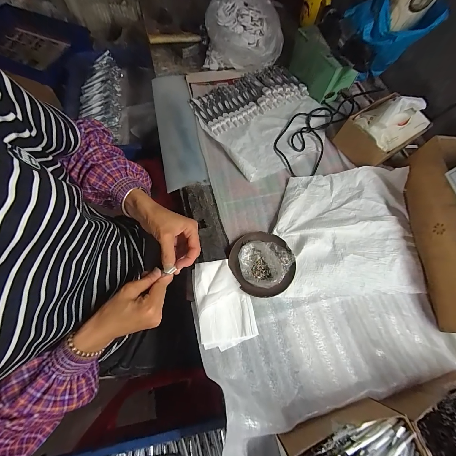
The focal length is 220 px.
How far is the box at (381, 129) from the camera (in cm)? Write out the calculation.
Edge pixels: (344, 155), (423, 98)
Physical size: about 21.0 cm
Size in the image = sqrt((423 - 344)^2 + (155 - 98)^2) = 97 px
Depth = focal length * physical size / size in the image = 220 * 21.0 / 97 = 47.6 cm
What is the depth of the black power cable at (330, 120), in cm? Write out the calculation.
Edge pixels: (361, 86), (289, 174)
Physical size: about 27.4 cm
Size in the image = sqrt((361 - 289)^2 + (174 - 86)^2) = 114 px
Depth = focal length * physical size / size in the image = 220 * 27.4 / 114 = 52.9 cm
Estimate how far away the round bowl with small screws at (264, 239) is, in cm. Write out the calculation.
Edge pixels: (228, 264), (295, 264)
Physical size: about 11.9 cm
Size in the image = 295 - 228 = 67 px
Depth = focal length * physical size / size in the image = 220 * 11.9 / 67 = 39.1 cm
